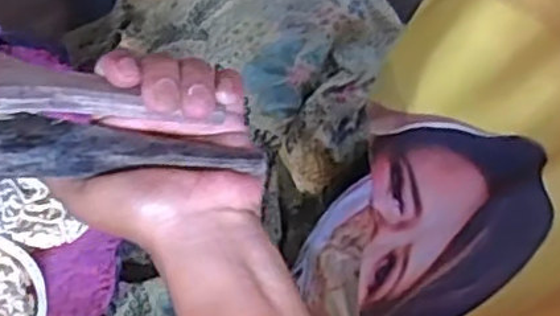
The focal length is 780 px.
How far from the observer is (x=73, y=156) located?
1.128ft

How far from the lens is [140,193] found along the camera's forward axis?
33.8 centimetres

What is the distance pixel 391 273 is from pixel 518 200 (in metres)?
0.066

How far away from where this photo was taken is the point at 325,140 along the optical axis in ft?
1.754

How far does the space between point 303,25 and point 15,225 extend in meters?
0.259

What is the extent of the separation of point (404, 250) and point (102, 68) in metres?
0.158

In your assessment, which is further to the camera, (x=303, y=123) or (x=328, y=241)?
(x=303, y=123)

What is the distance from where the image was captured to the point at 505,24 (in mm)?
271

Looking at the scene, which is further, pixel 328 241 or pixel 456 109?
pixel 328 241

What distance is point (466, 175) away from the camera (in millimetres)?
297

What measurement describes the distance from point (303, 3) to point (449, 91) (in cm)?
31.1

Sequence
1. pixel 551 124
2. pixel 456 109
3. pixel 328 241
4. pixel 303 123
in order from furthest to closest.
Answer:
pixel 303 123 → pixel 328 241 → pixel 456 109 → pixel 551 124

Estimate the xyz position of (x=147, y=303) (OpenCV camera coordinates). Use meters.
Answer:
(-0.078, 0.085, 0.459)

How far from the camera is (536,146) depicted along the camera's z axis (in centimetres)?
26.9

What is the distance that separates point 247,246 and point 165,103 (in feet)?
0.240

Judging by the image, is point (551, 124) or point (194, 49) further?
point (194, 49)

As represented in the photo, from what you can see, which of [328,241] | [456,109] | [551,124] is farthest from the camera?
[328,241]

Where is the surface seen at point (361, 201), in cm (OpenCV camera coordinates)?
(4.5, 2.4, 45.2)

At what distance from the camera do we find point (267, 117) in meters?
0.529

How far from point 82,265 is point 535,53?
264 millimetres

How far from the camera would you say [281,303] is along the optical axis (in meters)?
0.344

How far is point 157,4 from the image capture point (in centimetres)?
63.1

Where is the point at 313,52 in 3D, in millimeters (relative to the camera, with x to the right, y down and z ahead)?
(24, -76, 560)
